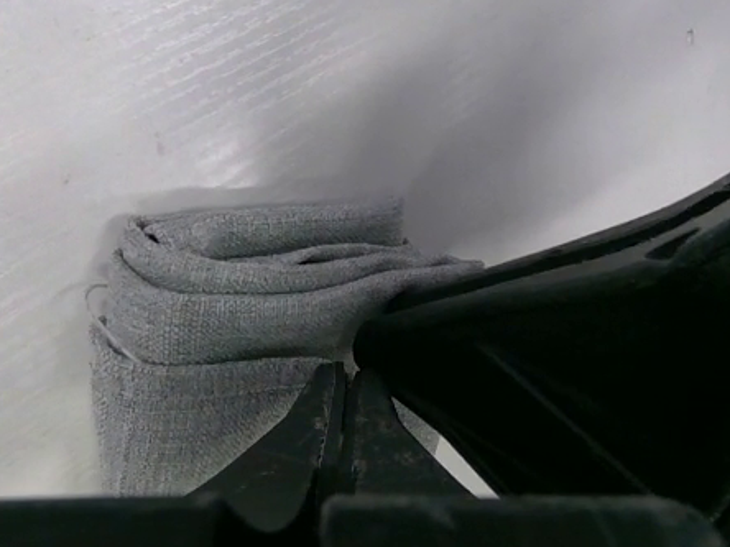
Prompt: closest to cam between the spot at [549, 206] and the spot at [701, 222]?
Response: the spot at [701, 222]

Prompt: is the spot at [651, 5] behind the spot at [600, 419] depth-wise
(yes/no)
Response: yes

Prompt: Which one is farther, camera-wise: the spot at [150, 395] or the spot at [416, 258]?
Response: the spot at [416, 258]

